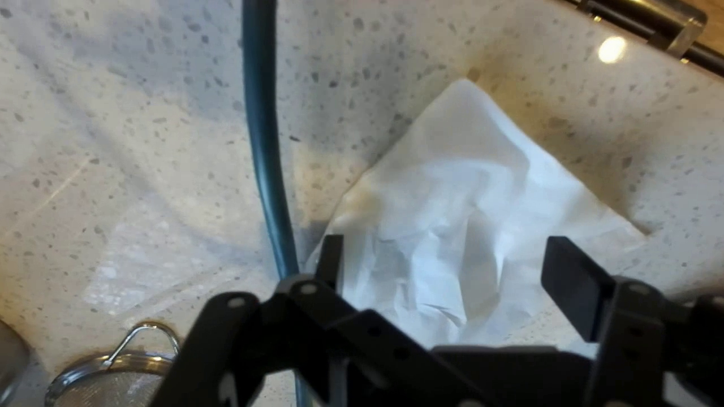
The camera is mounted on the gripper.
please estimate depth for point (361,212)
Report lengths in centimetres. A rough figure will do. 16
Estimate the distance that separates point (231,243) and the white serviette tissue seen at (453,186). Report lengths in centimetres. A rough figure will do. 9
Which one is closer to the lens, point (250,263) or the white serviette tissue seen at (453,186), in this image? white serviette tissue seen at (453,186)
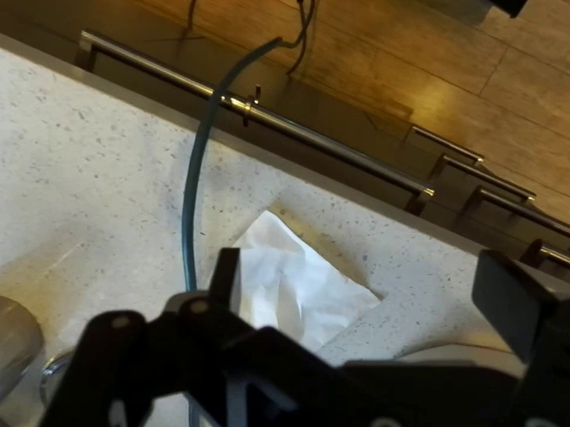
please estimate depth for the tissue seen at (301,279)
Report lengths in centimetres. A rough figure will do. 34
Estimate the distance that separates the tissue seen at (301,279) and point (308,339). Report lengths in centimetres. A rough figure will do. 6
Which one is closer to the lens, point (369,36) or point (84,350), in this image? point (84,350)
